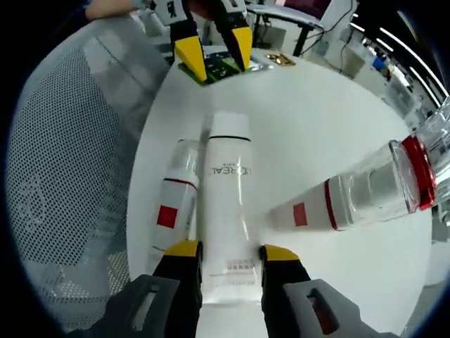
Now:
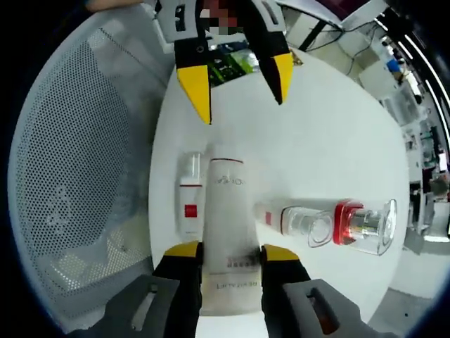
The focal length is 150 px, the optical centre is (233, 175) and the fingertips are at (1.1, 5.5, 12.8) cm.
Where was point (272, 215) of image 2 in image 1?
[307, 207]
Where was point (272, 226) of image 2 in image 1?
[309, 225]
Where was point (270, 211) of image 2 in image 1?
[301, 201]
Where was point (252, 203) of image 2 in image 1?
[266, 210]
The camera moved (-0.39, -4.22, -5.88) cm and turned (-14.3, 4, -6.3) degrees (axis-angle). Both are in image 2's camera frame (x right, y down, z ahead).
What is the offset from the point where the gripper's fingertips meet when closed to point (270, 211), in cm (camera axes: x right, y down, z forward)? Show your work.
Same point in image 1: (301, 201)
Lens distortion: small
Without the rotation = (301, 201) rotated by (14.3, -4, 6.3) degrees = (287, 170)
Disparity in y = 170 - 211 = -41 px
Pixels from centre = 170 - 175 = -5 px
Depth = (focal length * move down - pixels from centre * move ahead) / disparity = (150 * (-4.22) - (-5) * (-5.88)) / (-41) = (-633 - 29.4) / (-41) = -662.4 / (-41) = 16.2 cm
Right of the camera ~ 4.1 cm
Down from the camera ~ 4.0 cm
From the fingertips = (right, down, depth) - fingertips = (4.1, 4.0, 16.2) - (1.1, 5.5, 12.8) = (3.0, -1.5, 3.4) cm
Is that point where the fingertips would close? no
